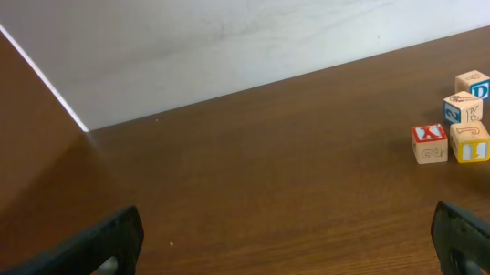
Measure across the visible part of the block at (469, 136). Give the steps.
True size ≈ 4.1 cm
Opposite edges: (468, 123), (473, 162)
Apparent size = √((473 − 468)² + (162 − 123)²) = 39 px
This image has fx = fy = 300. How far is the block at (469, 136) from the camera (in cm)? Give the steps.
Depth = focal length × true size ÷ apparent size = 300 × 4.1 ÷ 39 = 31.5 cm
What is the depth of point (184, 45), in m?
0.605
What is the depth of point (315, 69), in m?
0.631
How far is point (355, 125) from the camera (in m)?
0.424
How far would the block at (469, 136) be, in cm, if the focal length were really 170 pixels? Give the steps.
Depth = focal length × true size ÷ apparent size = 170 × 4.1 ÷ 39 = 17.9 cm
